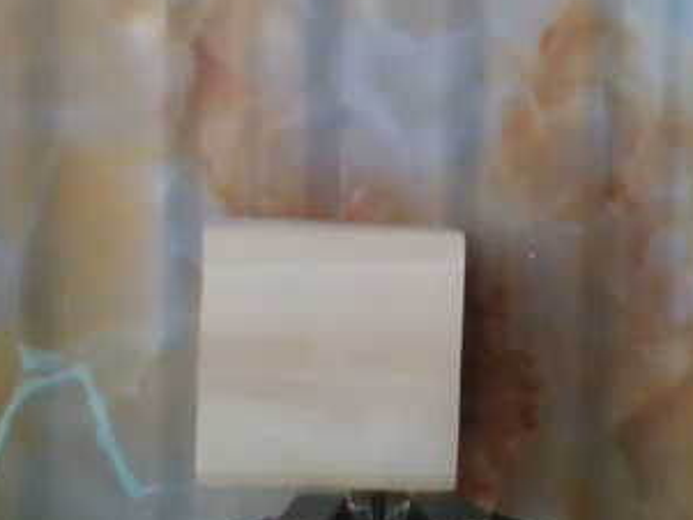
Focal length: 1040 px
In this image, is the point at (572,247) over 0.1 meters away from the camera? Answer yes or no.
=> Yes
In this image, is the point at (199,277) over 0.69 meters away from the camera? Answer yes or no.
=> No
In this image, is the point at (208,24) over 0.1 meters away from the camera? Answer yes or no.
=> Yes
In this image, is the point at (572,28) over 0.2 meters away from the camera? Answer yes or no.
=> Yes
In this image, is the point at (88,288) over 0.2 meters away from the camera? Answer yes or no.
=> Yes
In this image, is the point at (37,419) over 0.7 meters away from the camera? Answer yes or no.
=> No
